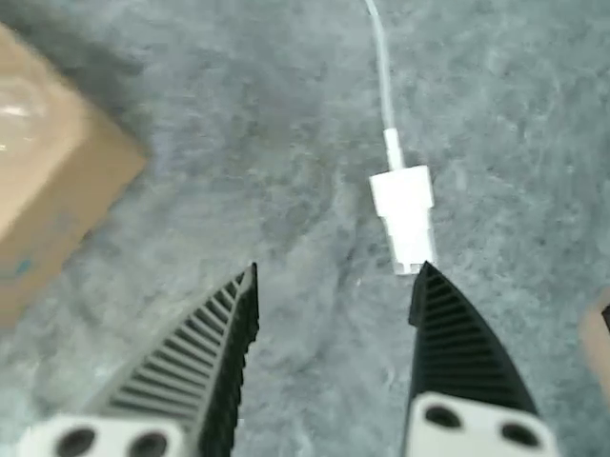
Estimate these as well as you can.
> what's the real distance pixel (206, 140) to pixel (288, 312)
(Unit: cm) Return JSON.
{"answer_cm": 8}
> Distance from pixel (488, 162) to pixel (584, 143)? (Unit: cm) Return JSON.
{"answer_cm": 4}
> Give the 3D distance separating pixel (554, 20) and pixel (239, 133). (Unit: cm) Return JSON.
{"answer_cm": 13}
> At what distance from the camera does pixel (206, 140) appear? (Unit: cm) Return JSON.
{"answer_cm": 19}
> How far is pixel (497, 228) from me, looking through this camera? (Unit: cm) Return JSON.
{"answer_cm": 17}
